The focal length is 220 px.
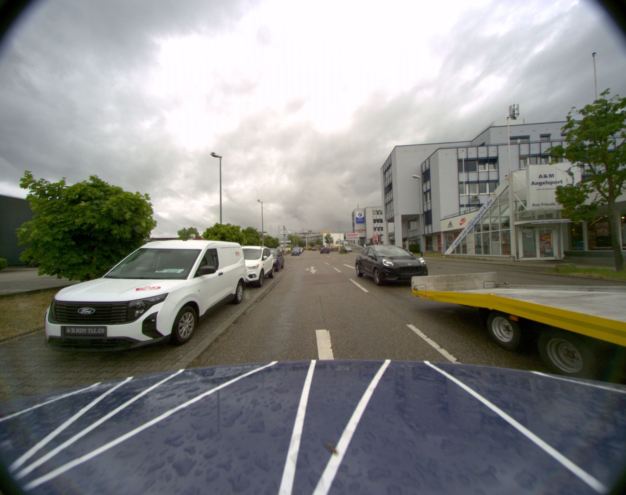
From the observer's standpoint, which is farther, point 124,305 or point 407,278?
point 407,278

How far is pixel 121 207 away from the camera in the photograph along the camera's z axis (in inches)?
216

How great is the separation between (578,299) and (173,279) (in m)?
7.27

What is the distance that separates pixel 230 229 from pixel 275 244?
16.9 metres

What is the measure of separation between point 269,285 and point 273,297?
269 cm

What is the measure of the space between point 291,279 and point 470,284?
8159 millimetres

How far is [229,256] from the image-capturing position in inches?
232

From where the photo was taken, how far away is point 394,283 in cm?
749

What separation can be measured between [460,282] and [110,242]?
8.64 meters

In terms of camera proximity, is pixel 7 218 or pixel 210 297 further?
pixel 7 218

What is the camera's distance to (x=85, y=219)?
4919 millimetres

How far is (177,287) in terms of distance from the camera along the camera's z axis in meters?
3.73

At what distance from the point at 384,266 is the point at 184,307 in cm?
625

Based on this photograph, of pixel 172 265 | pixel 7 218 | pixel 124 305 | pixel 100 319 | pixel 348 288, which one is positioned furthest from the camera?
pixel 7 218

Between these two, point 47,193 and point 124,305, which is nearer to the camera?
point 124,305

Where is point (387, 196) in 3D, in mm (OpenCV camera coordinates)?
(13449, -9798, 40306)

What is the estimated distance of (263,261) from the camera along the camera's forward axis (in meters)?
9.55

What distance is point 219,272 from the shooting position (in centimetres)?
512

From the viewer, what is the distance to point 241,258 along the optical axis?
6.82 m

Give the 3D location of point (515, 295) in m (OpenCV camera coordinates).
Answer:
(4.55, 1.03, 4.98)

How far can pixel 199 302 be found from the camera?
4090mm

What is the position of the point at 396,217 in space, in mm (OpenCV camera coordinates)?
(13293, -5238, 35666)

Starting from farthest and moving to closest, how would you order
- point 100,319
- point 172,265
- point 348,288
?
point 348,288, point 172,265, point 100,319
